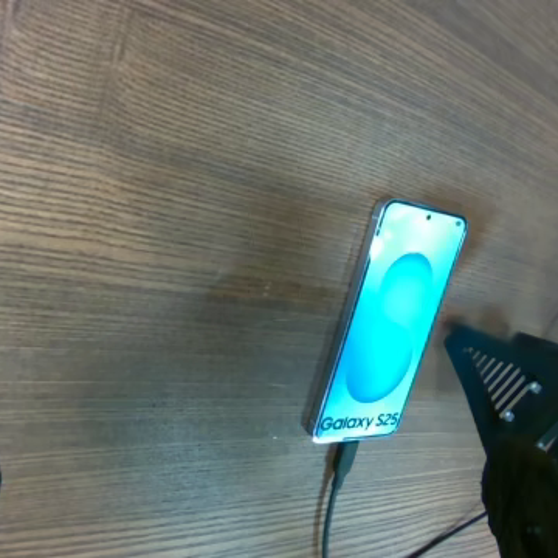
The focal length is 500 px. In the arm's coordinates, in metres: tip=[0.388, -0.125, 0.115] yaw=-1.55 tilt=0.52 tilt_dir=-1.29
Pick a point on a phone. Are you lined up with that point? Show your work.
Phone: pixel (414, 239)
Where the gripper would land: (90, 272)
Offset right in the picture ≈ 0.171 m
Offset up in the picture ≈ -0.003 m
Picture right, in the arm's axes = (cos(yaw), sin(yaw)) = (cos(-1.55), sin(-1.55)) = (0.021, -1.000)
Picture up, in the arm's axes = (-sin(yaw), cos(yaw)) = (1.000, 0.021)
Move = offset right · picture right + offset up · picture up = 0.171 · (0.021, -1.000) + (-0.003) · (1.000, 0.021) = (0.001, -0.171) m
Goal = tip + move = (0.388, -0.125) + (0.001, -0.171) = (0.389, -0.296) m
Distance to move = √(0.001² + (-0.171)²) = 0.171 m
Lined up (within 0.02 m)? 0.171 ≥ 0.02, so no
